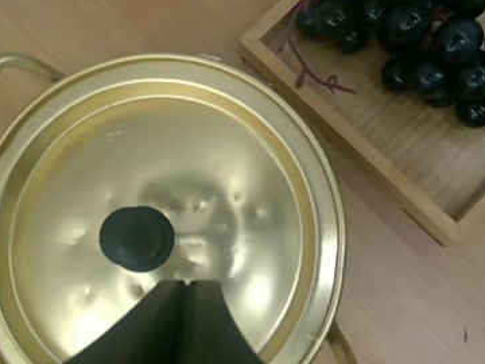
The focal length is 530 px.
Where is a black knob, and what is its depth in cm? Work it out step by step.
Position in the image: (136, 236)
Opposite edges: (137, 206), (137, 271)
Size in pixels = 271 - 206 = 65 px
Physical size ≈ 2.6 cm
Depth = focal length × physical size / size in pixels = 530 × 2.6 / 65 = 21.2 cm
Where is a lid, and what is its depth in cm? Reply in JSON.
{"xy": [178, 136], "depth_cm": 24.0}
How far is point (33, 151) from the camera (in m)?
0.244
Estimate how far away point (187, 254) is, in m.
0.225
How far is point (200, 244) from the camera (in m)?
0.226
